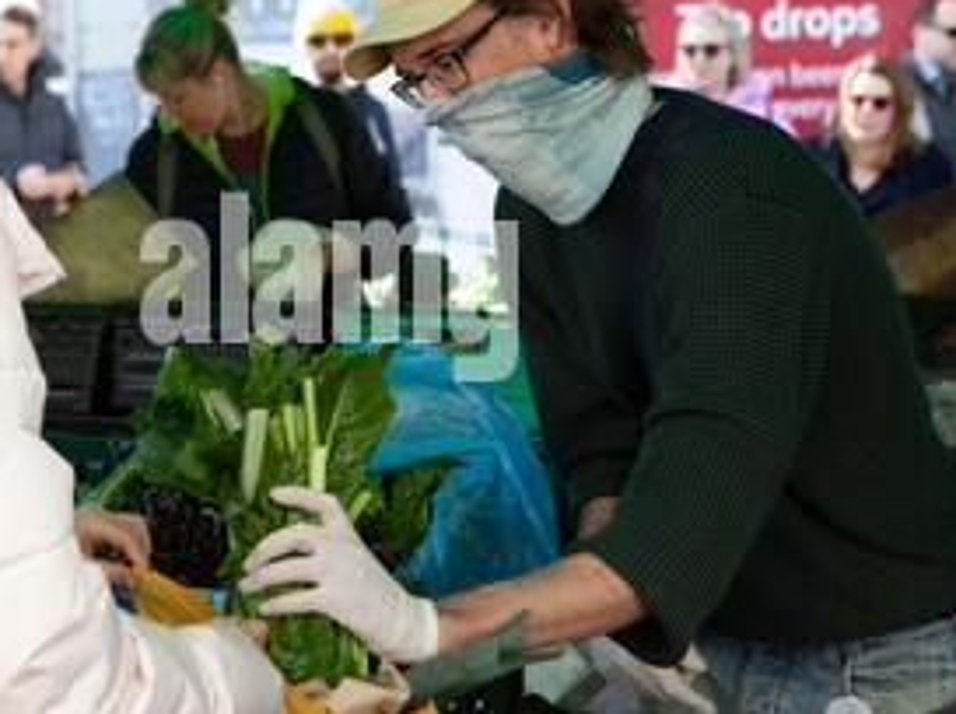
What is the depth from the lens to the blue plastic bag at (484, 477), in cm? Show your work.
Edge pixels: (433, 345), (433, 598)
Actual size across the view ≈ 29.4 cm
Size in pixels = 598 − 345 = 253 px
Focal length ≈ 2030 px
Distance = focal length × actual size / size in pixels = 2030 × 29.4 / 253 = 235.9 cm
